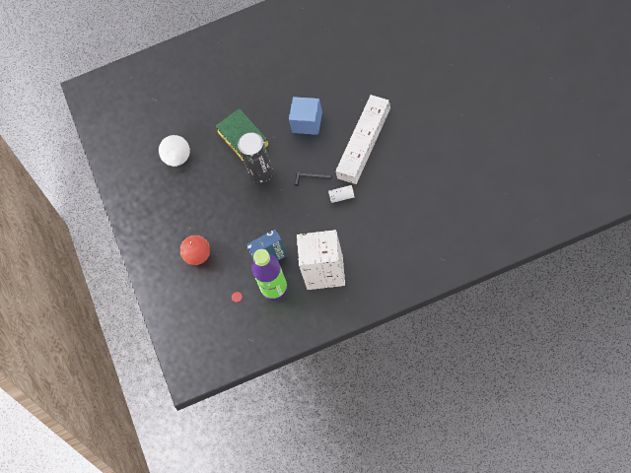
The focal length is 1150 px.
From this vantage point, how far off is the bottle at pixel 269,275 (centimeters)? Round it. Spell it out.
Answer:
two hundred twenty-five centimetres
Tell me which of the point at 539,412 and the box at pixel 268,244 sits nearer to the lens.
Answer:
the box at pixel 268,244
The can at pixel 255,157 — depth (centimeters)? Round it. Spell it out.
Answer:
two hundred thirty-seven centimetres
